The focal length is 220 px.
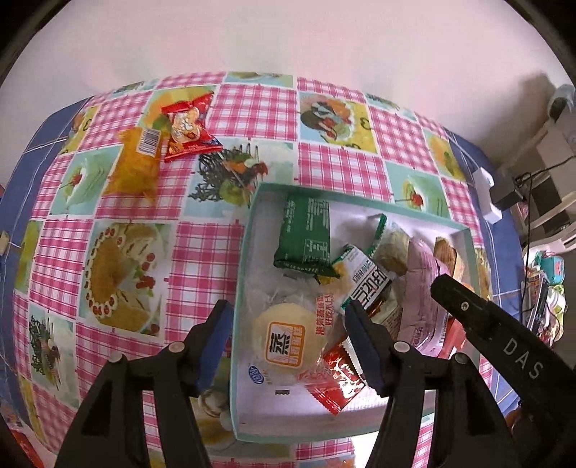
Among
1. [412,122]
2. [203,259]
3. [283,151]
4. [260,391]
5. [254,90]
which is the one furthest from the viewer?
[412,122]

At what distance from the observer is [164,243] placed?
0.649 feet

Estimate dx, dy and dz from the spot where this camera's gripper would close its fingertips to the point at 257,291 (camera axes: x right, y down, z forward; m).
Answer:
(-0.023, 0.001, 0.046)

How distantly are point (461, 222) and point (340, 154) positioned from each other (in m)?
0.226

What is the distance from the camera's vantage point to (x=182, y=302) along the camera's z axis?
0.183 metres

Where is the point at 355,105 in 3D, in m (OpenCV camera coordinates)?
(0.114, -0.238, 0.304)

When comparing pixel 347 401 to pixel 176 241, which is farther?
pixel 176 241

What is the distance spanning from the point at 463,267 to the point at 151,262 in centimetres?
34.2

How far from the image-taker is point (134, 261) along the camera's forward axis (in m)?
0.187

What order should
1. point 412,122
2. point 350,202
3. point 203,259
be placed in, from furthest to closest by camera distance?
1. point 412,122
2. point 350,202
3. point 203,259

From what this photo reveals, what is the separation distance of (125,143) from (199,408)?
0.923 feet

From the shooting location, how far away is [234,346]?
0.502 ft

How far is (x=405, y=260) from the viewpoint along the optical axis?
0.192 metres

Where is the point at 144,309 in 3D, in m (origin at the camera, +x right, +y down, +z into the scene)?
(-0.137, 0.059, 0.174)

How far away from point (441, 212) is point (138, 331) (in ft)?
1.349

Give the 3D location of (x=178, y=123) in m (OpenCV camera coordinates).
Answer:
(-0.119, -0.135, 0.193)

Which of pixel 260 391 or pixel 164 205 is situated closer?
pixel 260 391

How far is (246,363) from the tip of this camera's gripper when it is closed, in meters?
0.064

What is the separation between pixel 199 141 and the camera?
221 millimetres

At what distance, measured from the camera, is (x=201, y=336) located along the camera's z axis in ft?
0.269

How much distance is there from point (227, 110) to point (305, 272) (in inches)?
9.85

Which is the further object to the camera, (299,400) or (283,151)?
(283,151)

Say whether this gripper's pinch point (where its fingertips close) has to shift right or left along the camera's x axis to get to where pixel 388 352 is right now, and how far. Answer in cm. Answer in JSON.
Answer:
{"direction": "right", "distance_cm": 4.0}

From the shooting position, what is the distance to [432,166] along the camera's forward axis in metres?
0.301

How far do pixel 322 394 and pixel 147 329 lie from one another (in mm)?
173

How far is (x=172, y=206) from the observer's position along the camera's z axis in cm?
21.1

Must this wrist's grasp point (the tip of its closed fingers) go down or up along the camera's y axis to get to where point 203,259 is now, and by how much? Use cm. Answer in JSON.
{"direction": "up", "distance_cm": 2.3}
